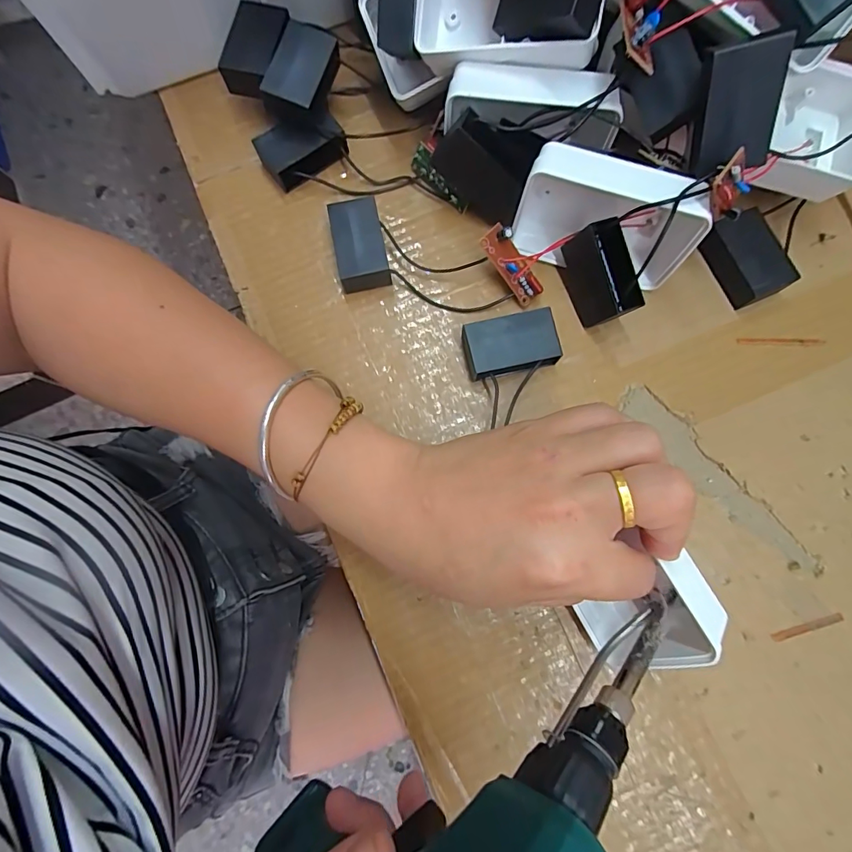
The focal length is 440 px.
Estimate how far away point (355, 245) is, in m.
0.24
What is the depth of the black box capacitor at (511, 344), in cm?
23.8
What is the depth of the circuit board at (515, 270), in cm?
23.9
